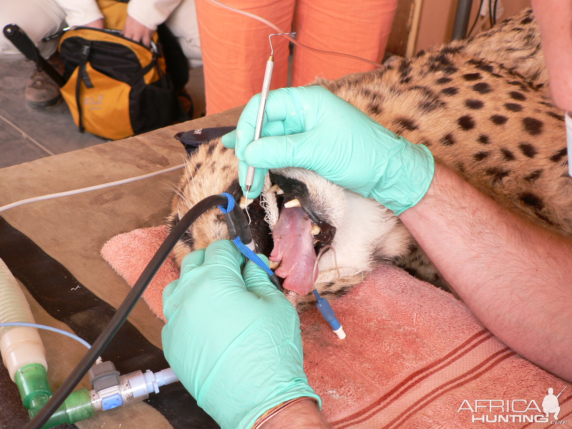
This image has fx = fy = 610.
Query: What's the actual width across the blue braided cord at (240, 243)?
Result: My estimate is 0.6 centimetres.
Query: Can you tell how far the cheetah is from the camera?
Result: 69.2 centimetres, roughly.
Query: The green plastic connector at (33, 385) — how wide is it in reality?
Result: 2.6 centimetres or so.
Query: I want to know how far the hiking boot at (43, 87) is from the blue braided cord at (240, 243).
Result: Best guess: 106.2 centimetres.
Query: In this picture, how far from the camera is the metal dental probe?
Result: Depth: 54.1 centimetres.
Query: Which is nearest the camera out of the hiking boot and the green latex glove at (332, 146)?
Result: The closer one is the green latex glove.
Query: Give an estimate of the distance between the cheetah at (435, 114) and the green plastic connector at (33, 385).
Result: Best guess: 49.4 centimetres.
